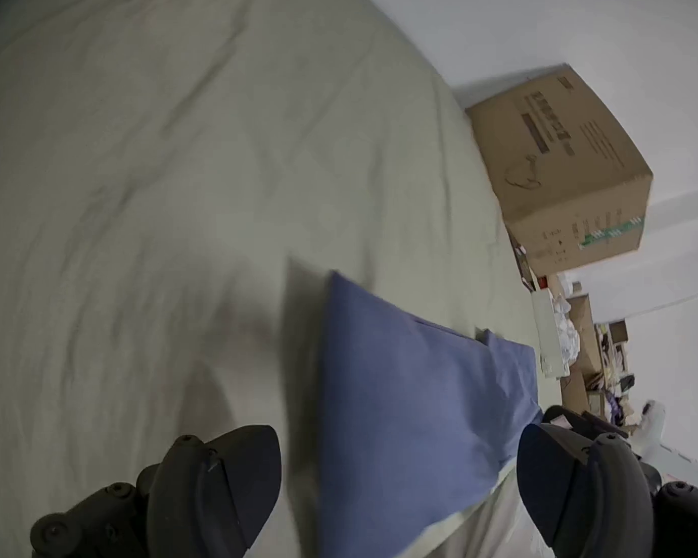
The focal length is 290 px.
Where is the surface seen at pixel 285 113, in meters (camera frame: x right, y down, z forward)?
(-0.054, -0.130, 0.203)

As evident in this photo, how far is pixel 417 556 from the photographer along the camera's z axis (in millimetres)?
150

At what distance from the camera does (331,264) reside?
0.628 ft

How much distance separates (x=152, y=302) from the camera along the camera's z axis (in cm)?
10.7

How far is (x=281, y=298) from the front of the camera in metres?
0.156

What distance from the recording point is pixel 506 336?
1.448 ft

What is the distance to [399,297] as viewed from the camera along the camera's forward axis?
236mm

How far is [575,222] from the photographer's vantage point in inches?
27.44

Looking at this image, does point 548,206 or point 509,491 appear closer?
point 509,491

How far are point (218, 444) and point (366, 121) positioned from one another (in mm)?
320

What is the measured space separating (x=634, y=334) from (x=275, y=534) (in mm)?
3783

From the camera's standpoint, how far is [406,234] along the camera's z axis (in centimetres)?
27.8

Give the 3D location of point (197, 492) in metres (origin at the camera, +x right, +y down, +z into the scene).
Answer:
(-0.039, 0.049, 0.050)

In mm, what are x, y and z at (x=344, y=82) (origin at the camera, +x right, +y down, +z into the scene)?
(-14, -231, 291)

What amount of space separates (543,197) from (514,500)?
2.537 ft

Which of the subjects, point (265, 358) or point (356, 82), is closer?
point (265, 358)

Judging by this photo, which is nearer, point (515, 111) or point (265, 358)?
point (265, 358)

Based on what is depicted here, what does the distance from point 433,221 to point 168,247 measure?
11.52 inches

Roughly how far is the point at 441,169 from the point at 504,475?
0.498m

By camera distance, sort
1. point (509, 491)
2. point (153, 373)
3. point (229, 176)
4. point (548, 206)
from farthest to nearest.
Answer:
point (548, 206)
point (509, 491)
point (229, 176)
point (153, 373)

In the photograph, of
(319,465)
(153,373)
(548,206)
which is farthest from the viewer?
(548,206)

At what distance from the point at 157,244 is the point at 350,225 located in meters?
0.139

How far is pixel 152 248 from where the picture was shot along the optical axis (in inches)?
4.45
